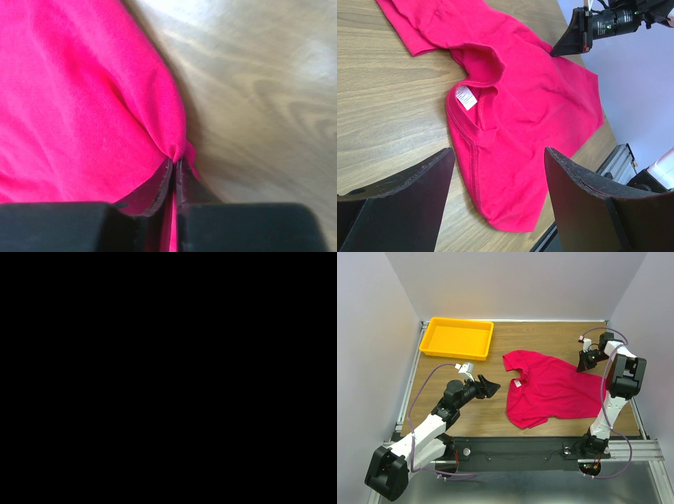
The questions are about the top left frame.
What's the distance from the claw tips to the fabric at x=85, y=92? 8 cm
